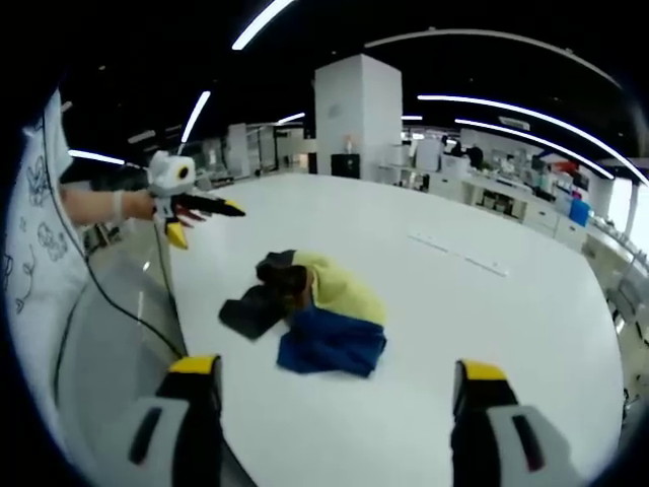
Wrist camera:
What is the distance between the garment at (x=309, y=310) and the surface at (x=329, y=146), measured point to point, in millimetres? 3251
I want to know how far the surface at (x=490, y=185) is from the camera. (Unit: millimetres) 1966
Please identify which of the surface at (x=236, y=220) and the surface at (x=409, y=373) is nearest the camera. surface at (x=409, y=373)
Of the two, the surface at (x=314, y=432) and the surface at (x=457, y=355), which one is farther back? surface at (x=457, y=355)
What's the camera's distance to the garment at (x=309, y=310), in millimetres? 259
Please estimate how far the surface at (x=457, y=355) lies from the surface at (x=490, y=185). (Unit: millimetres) 2658
